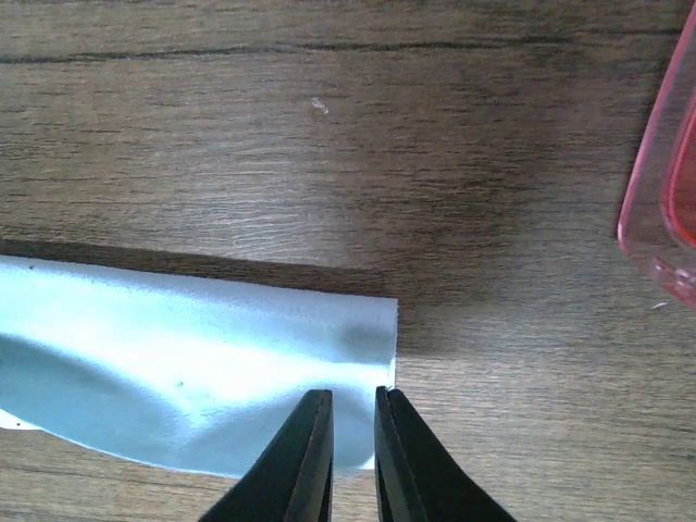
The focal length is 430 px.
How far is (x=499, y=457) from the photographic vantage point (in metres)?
0.12

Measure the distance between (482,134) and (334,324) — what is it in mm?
54

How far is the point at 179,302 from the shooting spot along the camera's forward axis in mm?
108

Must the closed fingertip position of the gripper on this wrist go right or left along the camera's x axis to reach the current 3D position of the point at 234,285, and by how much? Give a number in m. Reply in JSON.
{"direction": "left", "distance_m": 0.030}

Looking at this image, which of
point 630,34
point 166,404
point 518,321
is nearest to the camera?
point 630,34

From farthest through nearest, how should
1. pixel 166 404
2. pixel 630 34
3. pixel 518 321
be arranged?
pixel 166 404
pixel 518 321
pixel 630 34

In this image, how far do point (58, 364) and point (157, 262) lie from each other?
0.167 feet

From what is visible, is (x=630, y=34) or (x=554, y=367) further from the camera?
(x=554, y=367)

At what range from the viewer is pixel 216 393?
0.12 m

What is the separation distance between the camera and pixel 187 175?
0.317 feet

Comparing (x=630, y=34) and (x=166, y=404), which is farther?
(x=166, y=404)

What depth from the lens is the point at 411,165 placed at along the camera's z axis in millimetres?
89

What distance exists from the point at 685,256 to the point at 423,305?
0.169 feet

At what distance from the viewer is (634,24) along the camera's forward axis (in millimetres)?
73

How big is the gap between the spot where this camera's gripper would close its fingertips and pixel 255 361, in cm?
3.3

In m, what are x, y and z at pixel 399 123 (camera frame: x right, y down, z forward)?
(0.011, -0.028, 0.085)

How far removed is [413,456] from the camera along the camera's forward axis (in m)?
0.06

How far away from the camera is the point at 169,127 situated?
92 millimetres

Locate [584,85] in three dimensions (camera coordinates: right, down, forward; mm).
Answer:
(44, -33, 78)

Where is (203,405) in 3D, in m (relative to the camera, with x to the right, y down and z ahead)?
(-0.042, 0.043, 0.125)

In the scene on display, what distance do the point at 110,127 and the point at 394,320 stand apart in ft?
0.26

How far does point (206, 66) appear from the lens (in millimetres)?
86

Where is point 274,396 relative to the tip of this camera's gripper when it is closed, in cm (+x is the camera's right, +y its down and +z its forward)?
(-2.2, 0.4, 2.4)

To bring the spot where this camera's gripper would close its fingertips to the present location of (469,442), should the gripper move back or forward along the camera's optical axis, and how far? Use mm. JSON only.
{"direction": "forward", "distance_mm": 25}

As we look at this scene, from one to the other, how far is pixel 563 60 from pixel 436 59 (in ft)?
0.07

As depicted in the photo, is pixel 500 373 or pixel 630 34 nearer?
pixel 630 34

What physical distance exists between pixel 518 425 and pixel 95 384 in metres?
0.12
